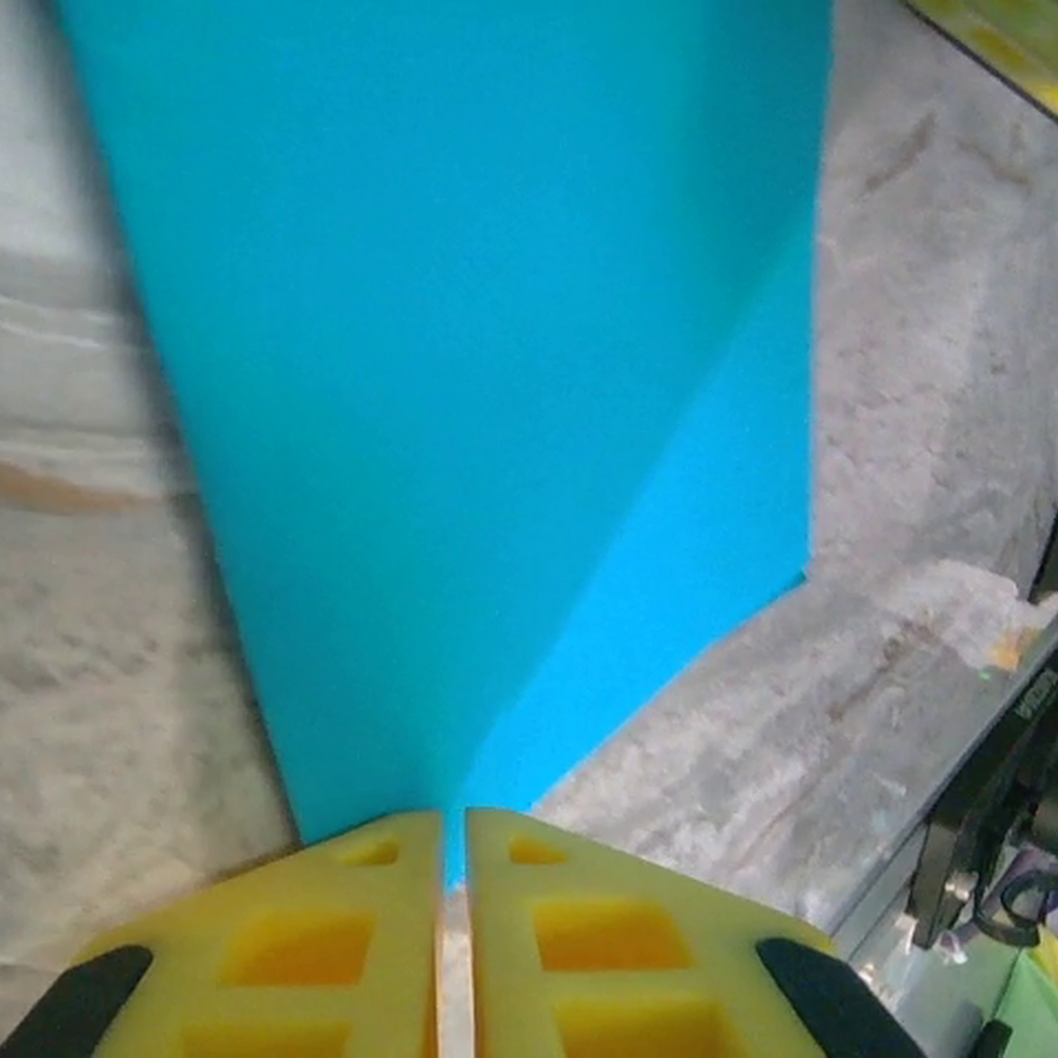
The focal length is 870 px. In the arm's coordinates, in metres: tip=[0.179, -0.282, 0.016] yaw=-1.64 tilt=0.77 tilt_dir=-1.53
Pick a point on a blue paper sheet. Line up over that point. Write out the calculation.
Blue paper sheet: pixel (472, 254)
Going straight down, the gripper lands at: (412, 829)
Error right in the picture ~ 0.006 m
Error up in the picture ~ 0.062 m
Picture right, in the arm's axes = (cos(yaw), sin(yaw)) = (cos(-1.64), sin(-1.64)) = (-0.069, -0.998)
Picture up, in the arm's axes = (-sin(yaw), cos(yaw)) = (0.998, -0.069)
Move = error right * picture right + error up * picture up = 0.006 * (-0.069, -0.998) + 0.062 * (0.998, -0.069) = (0.061, -0.010) m
New position = tip + move = (0.179, -0.282) + (0.061, -0.010) = (0.240, -0.292) m
Length of the move = sqrt(0.061**2 + (-0.010)**2) = 0.062 m
Lined up already (within 0.02 m)? 0.062 >= 0.02, so no
